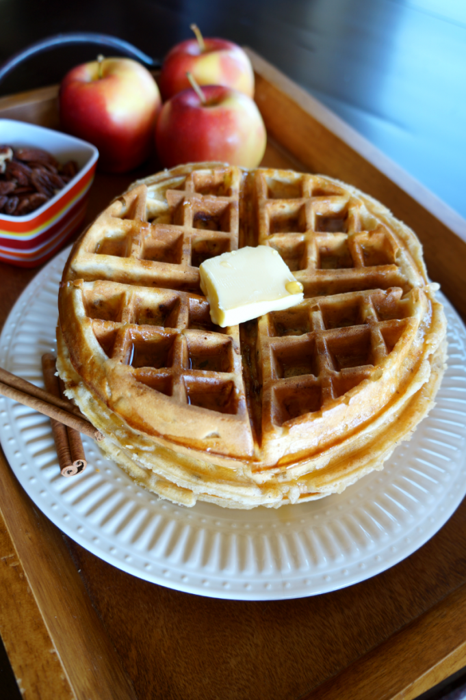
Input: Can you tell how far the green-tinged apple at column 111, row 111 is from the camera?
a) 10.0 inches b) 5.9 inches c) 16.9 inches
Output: c
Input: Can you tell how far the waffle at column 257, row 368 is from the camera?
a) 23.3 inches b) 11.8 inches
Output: b
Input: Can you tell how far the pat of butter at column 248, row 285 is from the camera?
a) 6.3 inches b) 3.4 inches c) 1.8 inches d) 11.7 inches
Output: d
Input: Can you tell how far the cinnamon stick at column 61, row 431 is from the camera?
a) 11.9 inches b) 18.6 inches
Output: a
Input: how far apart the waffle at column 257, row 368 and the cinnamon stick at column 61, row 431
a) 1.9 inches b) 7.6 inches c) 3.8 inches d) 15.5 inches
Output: c
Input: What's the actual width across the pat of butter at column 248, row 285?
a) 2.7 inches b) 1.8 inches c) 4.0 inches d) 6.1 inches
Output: b
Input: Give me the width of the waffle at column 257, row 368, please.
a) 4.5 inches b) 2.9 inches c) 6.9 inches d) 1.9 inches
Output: c
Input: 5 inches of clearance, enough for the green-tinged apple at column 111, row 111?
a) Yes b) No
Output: a
